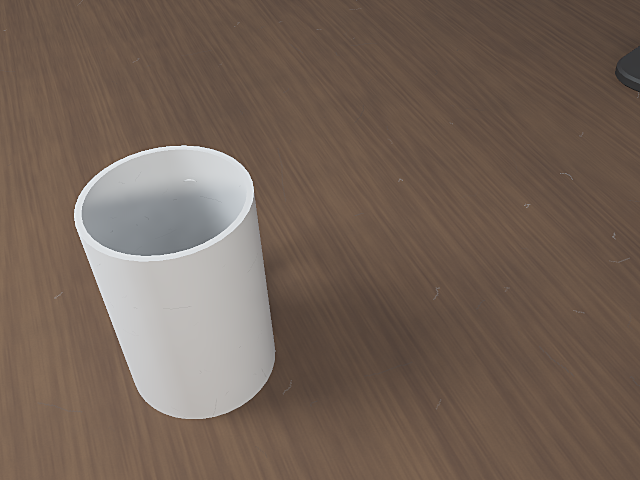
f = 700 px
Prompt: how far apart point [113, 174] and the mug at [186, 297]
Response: Roughly 7.2 centimeters.

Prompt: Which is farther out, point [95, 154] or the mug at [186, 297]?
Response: Point [95, 154] lies farther out.

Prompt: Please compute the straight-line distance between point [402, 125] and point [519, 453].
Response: Straight line: 27.2 centimeters.

